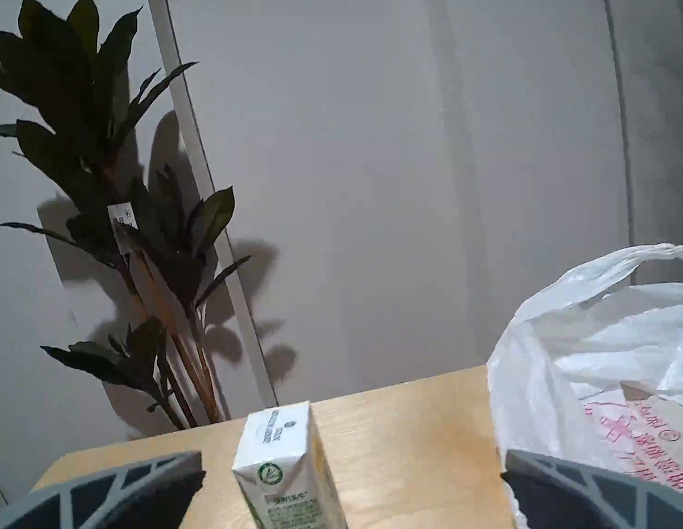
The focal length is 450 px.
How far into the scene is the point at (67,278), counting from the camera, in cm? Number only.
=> 134.2
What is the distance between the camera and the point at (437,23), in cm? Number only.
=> 137.8
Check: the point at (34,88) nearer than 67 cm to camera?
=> No.
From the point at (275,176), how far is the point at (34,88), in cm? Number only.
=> 73.6
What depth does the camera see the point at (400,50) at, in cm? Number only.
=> 146.1
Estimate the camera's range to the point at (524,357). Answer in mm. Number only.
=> 286
